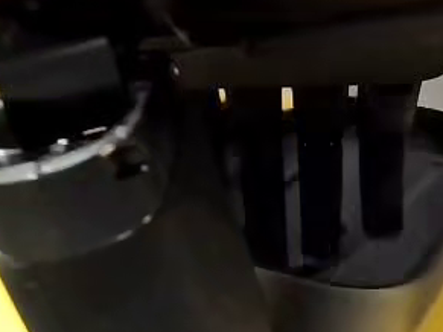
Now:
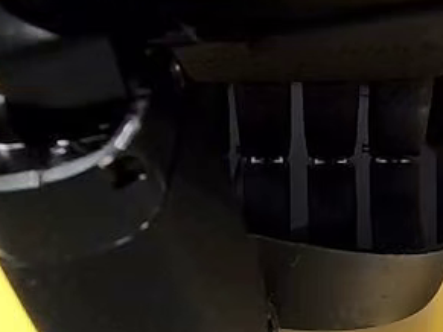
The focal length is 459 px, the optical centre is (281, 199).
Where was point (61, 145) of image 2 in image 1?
on the gripper
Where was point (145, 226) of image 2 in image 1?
on the gripper
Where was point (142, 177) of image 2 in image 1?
on the gripper
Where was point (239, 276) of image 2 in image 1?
on the gripper
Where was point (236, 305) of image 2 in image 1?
on the gripper
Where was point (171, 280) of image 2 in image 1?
on the gripper
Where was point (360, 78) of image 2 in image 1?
on the gripper
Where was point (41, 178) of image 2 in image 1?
on the gripper
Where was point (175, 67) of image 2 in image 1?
on the gripper
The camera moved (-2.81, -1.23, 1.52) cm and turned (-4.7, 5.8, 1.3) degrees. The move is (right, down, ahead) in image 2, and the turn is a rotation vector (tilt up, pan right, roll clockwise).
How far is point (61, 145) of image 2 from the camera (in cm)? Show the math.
Match in image 1: it moves with the camera, so can't triangulate
Depth by eye ≈ 5.3 cm
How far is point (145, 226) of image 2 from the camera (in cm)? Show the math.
Match in image 1: it moves with the camera, so can't triangulate
Depth by eye ≈ 5.4 cm
